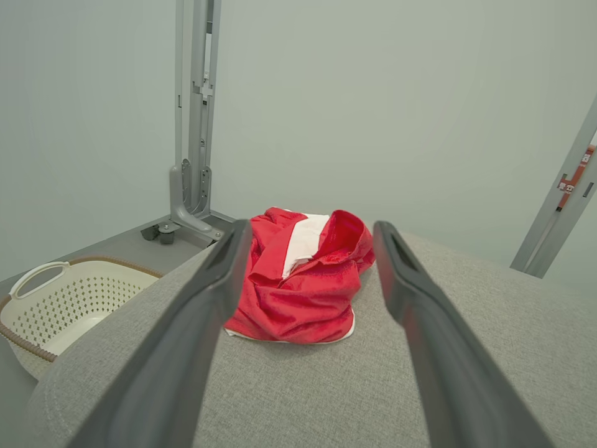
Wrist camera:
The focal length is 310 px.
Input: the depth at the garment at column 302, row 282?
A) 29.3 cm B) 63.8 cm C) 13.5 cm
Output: A
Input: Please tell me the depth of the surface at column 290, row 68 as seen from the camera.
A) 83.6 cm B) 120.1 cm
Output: A
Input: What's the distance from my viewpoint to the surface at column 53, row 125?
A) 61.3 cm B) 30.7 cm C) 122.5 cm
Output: A
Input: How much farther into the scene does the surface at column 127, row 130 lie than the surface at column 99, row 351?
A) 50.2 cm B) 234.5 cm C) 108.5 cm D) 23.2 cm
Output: A
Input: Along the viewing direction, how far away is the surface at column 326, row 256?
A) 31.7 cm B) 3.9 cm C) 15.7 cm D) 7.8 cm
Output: A
